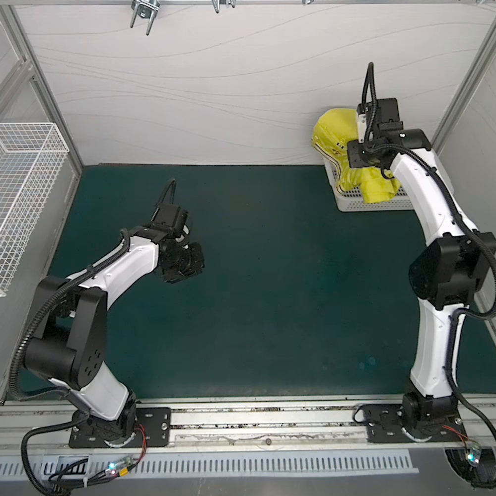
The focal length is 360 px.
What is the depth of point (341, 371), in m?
0.826
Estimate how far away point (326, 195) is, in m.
1.081
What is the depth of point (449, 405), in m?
0.658
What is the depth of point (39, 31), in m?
0.910
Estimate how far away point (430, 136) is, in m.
1.174
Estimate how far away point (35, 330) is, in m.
0.401
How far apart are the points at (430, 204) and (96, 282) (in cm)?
52.7
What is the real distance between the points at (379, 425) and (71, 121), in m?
1.134
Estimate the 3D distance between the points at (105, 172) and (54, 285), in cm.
83.0
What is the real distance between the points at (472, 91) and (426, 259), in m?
0.691
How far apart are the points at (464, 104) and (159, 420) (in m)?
1.133
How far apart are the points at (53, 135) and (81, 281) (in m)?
0.420
